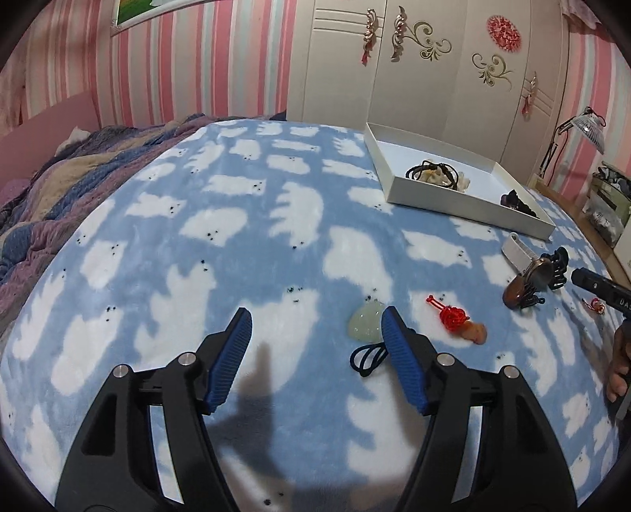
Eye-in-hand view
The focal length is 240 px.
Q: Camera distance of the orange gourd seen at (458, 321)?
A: 14.5 cm
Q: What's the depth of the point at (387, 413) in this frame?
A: 10.9 cm
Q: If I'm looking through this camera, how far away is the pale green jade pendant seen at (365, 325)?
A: 14.9 cm
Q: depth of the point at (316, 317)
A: 15.1 cm
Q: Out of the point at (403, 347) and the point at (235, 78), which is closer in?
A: the point at (403, 347)
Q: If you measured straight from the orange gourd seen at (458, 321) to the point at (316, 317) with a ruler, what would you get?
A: 10.0 cm
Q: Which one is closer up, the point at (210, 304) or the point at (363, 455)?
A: the point at (363, 455)
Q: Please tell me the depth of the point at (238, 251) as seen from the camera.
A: 18.3 cm
